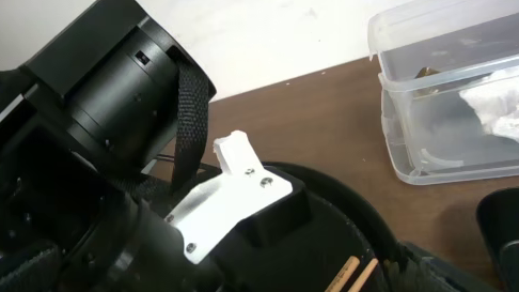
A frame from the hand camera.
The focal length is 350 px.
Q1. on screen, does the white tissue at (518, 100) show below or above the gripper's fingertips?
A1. The white tissue at (518, 100) appears above the gripper's fingertips in the image.

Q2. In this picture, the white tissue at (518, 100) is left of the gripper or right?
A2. I'm going with right.

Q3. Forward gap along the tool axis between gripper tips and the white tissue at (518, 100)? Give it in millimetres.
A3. Still 173 millimetres.

